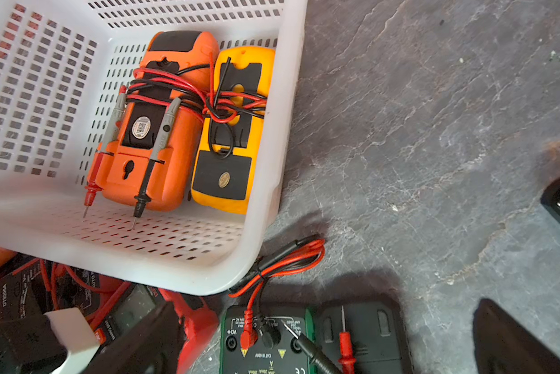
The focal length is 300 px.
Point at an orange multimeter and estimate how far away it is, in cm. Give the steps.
Position in the image: (181, 52)
Edge pixels: (136, 203), (178, 31)
Span in the image = sqrt((178 - 136)^2 + (203 - 31)^2) = 177 px
Physical span ≈ 16.3 cm
Distance from the camera = focal length * physical span / span in the image = 300 * 16.3 / 177 = 27.6 cm
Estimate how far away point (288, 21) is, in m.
0.20
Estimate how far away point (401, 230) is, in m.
0.25
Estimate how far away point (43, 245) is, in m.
0.21
